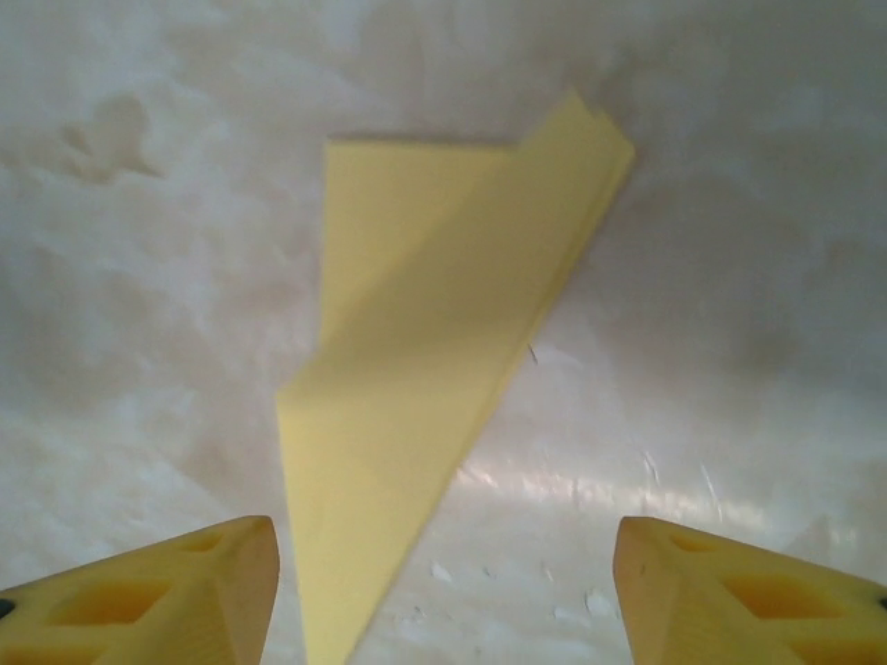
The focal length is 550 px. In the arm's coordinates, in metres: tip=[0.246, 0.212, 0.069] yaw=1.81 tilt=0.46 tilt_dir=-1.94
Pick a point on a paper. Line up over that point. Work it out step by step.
Paper: pixel (453, 243)
Where the gripper would land: (529, 428)
Offset right in the picture ≈ -0.021 m
Offset up in the picture ≈ 0.049 m
Picture right, in the arm's axes = (cos(yaw), sin(yaw)) = (cos(1.81), sin(1.81)) = (-0.237, 0.972)
Picture up, in the arm's axes = (-sin(yaw), cos(yaw)) = (-0.972, -0.237)
Move = offset right × picture right + offset up × picture up = -0.021 × (-0.237, 0.972) + 0.049 × (-0.972, -0.237) = (-0.043, -0.032) m
Target = tip + move = (0.246, 0.212) + (-0.043, -0.032) = (0.203, 0.180) m
Length of the move = √((-0.043)² + (-0.032)²) = 0.054 m
Lined up to begin with (within 0.02 m)? 0.054 ≥ 0.02, so no
